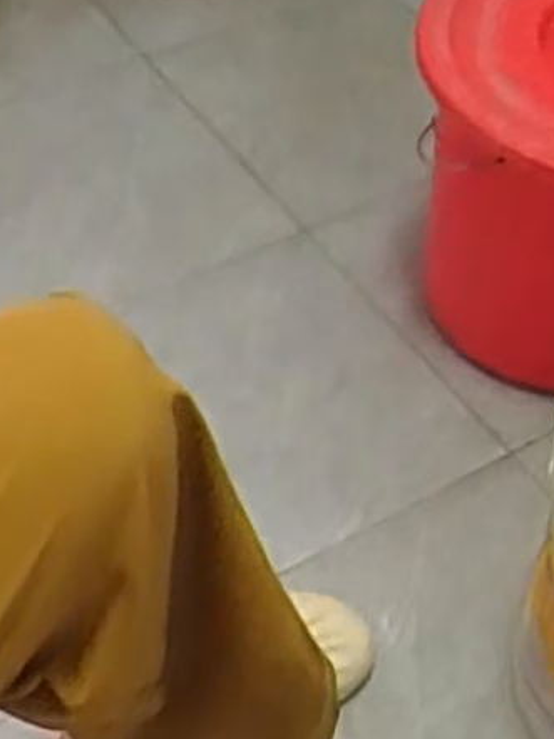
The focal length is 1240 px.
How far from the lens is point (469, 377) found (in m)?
1.108

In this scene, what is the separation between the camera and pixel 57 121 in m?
1.403

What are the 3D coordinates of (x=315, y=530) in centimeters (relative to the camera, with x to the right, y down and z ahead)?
(3.1, 12.7, 97.2)

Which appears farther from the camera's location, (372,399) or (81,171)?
(81,171)

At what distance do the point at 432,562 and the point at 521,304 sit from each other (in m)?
0.242

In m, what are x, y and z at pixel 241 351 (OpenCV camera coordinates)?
(-0.031, -0.016, 1.136)

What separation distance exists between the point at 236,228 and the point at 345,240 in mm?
123

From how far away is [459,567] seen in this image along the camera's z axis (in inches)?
37.59

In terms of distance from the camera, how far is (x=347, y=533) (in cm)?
96.9

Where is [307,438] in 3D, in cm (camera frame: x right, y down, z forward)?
(2.6, 5.9, 106.1)

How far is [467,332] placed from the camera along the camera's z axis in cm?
110.5

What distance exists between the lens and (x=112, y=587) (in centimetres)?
43.8

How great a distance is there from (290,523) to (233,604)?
0.422 meters

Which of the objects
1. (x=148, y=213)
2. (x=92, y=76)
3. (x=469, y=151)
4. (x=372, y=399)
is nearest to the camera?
(x=469, y=151)

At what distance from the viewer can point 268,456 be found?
40.74 inches

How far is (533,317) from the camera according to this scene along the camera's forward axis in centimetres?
105.0

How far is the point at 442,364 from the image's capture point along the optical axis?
1.117 metres

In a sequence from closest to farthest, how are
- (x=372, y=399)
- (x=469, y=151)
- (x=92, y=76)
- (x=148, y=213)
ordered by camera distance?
1. (x=469, y=151)
2. (x=372, y=399)
3. (x=148, y=213)
4. (x=92, y=76)

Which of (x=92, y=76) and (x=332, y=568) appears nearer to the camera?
(x=332, y=568)

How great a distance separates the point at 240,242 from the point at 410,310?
215mm

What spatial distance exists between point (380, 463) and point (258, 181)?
0.393m

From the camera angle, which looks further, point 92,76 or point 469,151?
point 92,76

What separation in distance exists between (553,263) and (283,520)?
0.982 ft
